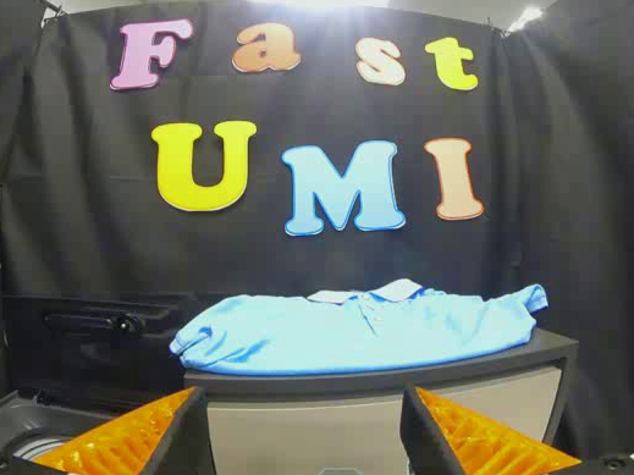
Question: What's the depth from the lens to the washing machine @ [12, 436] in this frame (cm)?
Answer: Approximately 44.9 centimeters.

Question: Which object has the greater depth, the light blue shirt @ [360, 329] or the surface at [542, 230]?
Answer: The surface at [542, 230] is the more distant one.

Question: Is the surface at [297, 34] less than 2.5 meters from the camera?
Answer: yes

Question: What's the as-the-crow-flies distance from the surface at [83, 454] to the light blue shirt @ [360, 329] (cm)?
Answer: I get 38.3 centimeters.

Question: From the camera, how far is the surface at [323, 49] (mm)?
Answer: It's roughly 1252 millimeters from the lens.

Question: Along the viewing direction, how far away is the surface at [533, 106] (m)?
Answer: Somewhere near 1.125 meters.

